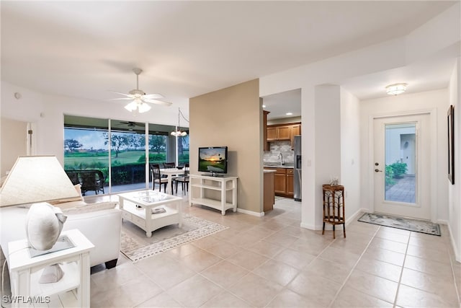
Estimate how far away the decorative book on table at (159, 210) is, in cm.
365.8
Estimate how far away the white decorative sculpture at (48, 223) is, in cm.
141.3
